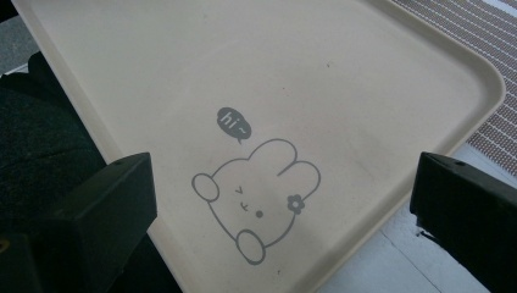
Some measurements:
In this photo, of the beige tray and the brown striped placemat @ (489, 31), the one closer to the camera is the beige tray.
